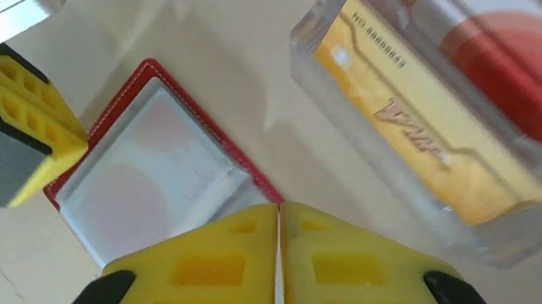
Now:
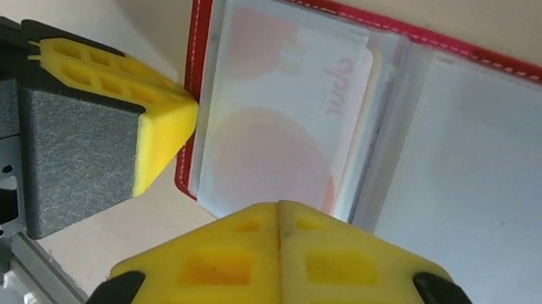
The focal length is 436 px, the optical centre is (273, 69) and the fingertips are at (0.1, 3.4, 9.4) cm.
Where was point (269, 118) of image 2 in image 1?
[145, 181]
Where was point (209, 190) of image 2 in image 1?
[73, 208]
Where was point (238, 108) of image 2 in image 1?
[127, 163]
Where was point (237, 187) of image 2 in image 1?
[95, 216]
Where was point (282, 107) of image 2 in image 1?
[158, 179]
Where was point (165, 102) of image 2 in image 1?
[66, 143]
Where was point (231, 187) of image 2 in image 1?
[91, 214]
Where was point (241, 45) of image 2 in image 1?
[150, 126]
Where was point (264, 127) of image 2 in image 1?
[139, 185]
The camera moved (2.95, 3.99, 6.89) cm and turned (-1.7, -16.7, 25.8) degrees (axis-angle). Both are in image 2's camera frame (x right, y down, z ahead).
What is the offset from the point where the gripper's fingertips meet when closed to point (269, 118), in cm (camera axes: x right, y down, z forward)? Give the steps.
In image 1: (145, 181)
Lens distortion: small
Corrected for the turn = (145, 181) rotated by (1.7, 16.7, -25.8) degrees = (328, 180)
Parallax in y = 180 - 118 = 62 px
Pixels from centre = 180 - 69 = 111 px
Depth = (focal length * move down - pixels from centre * move ahead) / parallax = (436 * 3.99 - 111 * 6.89) / 62 = (1739.64 - 764.79) / 62 = 974.85 / 62 = 15.7 cm
Right of the camera = (x - centre x) * depth / focal length = (269 - 273) * 15.7 / 436 = -0.1 cm
Down from the camera = (y - centre y) * depth / focal length = (118 - 69) * 15.7 / 436 = 1.8 cm
Offset = (right, down, depth) - fingertips = (-0.1, 1.8, 15.7) - (0.1, 3.4, 9.4) = (-0.2, -1.6, 6.3) cm
Would the fingertips close on that exact spot? no
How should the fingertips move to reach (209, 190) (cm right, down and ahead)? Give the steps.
In image 1: (73, 208)
Lens distortion: small
Corrected for the turn = (73, 208) rotated by (1.7, 16.7, -25.8) degrees = (279, 227)
Parallax in x = 279 - 209 = 70 px
Pixels from centre = 279 - 273 = 6 px
Depth = (focal length * move right - pixels from centre * move ahead) / parallax = (436 * 2.95 - 6 * 6.89) / 70 = (1286.2 - 41.34) / 70 = 1244.86 / 70 = 17.8 cm
Right of the camera = (x - centre x) * depth / focal length = (209 - 273) * 17.8 / 436 = -2.6 cm
Down from the camera = (y - centre y) * depth / focal length = (190 - 69) * 17.8 / 436 = 4.9 cm
Offset = (right, down, depth) - fingertips = (-2.6, 4.9, 17.8) - (0.1, 3.4, 9.4) = (-2.7, 1.5, 8.4) cm
Would the fingertips close on that exact spot? no
